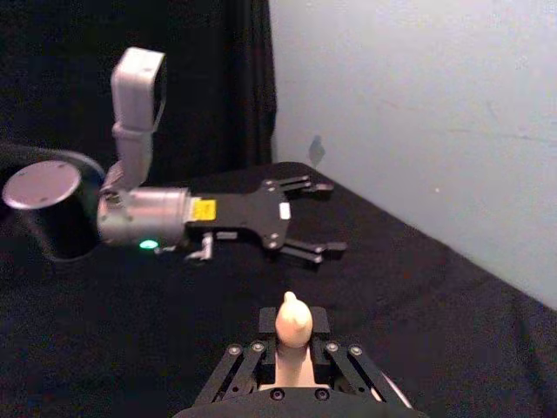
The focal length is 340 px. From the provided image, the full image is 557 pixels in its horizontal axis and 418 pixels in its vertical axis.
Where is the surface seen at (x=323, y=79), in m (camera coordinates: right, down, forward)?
(0.096, -0.268, 0.706)

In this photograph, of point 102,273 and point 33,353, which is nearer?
point 33,353

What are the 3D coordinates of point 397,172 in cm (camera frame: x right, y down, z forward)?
(20.3, -6.2, 57.7)

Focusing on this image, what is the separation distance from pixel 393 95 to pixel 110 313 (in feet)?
1.666

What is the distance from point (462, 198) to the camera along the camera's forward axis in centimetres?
47.3

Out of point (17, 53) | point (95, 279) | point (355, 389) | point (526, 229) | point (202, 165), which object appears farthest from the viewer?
point (202, 165)

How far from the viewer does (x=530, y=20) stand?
1.168 feet

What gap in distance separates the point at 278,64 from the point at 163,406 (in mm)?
782

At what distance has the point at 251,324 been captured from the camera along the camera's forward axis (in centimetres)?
37.9

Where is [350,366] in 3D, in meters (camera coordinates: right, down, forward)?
(0.027, 0.057, 0.124)

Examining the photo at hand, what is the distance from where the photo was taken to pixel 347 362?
126 mm

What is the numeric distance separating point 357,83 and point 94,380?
0.584 m

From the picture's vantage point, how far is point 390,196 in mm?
604

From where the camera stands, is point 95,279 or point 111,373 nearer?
point 111,373

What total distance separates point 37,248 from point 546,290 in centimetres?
68.4

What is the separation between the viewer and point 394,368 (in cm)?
32.5

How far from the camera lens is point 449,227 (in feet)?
1.656

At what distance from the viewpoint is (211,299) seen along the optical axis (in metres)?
0.417

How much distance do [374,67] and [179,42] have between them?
1.609 ft

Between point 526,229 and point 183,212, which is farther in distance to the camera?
point 526,229

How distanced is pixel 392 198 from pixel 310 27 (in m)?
0.396

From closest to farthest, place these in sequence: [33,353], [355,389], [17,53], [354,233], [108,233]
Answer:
1. [355,389]
2. [108,233]
3. [33,353]
4. [354,233]
5. [17,53]

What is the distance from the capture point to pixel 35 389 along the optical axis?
30.4 cm
